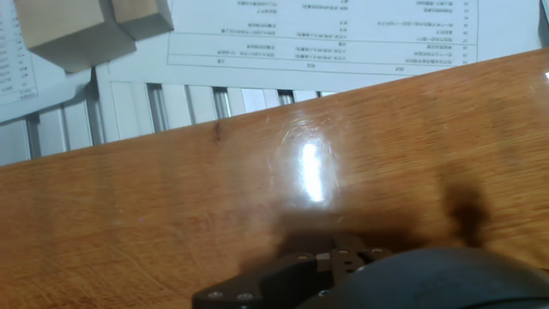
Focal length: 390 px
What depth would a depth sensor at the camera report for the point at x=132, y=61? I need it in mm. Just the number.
278
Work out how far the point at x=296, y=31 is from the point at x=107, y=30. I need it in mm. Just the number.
124
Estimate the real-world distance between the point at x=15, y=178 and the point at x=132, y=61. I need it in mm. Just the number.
116
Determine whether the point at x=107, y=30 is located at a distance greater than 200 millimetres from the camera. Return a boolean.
True
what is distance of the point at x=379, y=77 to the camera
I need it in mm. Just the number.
269
